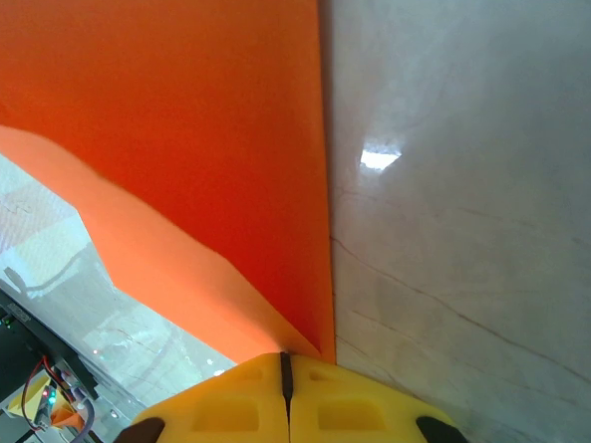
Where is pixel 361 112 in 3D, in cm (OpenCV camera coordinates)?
(0.8, -1.3, 4.7)

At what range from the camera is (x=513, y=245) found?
4.5 cm

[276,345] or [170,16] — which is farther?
[276,345]

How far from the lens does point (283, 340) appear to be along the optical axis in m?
0.086

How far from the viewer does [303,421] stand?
6.1cm

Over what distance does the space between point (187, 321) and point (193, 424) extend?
0.188 ft

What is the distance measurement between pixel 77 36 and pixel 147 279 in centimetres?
7.1

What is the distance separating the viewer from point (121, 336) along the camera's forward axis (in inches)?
7.36

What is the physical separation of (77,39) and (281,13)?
0.139 feet

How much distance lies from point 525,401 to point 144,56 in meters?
0.075

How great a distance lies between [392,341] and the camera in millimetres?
67

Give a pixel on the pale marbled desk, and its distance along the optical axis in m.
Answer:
(467,186), 0.044 m

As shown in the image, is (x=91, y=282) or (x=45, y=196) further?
(x=91, y=282)

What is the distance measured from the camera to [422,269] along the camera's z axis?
54 mm

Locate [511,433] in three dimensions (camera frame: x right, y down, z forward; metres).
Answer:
(0.034, 0.034, 0.062)

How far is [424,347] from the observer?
0.206ft

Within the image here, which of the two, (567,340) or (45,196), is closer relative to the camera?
(567,340)

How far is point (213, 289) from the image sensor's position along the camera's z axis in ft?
0.296
